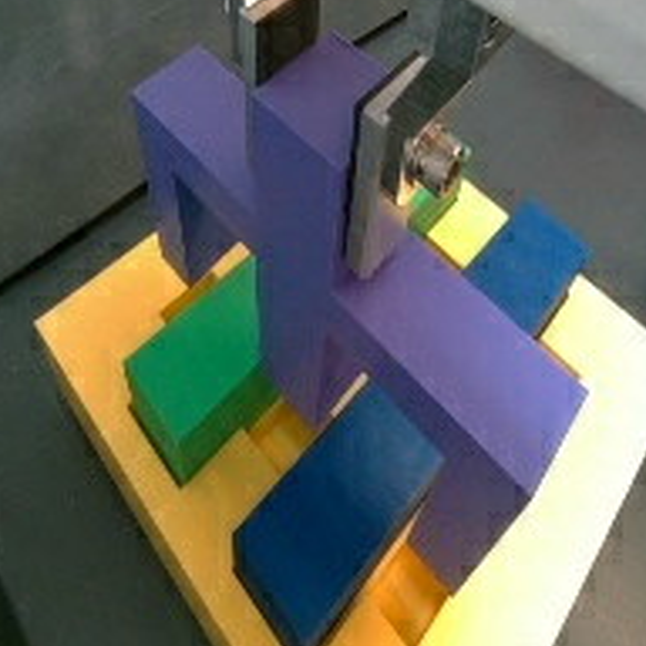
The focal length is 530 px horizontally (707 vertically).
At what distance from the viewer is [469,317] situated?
0.147 metres

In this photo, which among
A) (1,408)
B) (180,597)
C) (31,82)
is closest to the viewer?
(180,597)

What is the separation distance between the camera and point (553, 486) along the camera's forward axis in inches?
9.23

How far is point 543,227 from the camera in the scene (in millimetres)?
270

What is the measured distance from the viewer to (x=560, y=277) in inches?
10.01

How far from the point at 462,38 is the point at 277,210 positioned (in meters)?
0.063

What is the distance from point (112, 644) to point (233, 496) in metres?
0.082

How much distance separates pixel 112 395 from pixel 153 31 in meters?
0.220

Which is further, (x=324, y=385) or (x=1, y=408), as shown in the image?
(x=1, y=408)

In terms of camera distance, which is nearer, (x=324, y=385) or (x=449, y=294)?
(x=449, y=294)

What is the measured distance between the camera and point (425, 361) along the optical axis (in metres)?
0.140

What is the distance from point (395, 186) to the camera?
11.8 centimetres

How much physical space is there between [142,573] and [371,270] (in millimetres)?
179

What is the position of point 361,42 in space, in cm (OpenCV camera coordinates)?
(3.6, -19.6, 48.5)

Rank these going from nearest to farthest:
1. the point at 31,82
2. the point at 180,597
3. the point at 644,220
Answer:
the point at 180,597 < the point at 31,82 < the point at 644,220

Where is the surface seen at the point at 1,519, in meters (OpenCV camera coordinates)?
(-0.159, 0.074, 0.252)

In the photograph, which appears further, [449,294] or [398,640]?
[398,640]

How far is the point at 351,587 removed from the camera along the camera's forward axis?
0.599 feet

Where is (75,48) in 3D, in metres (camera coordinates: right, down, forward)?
(-0.161, -0.134, 0.328)

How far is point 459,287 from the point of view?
15.2 centimetres

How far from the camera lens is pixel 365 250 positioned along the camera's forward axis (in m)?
0.130

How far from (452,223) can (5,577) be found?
26.8cm

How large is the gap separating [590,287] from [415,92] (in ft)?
0.723
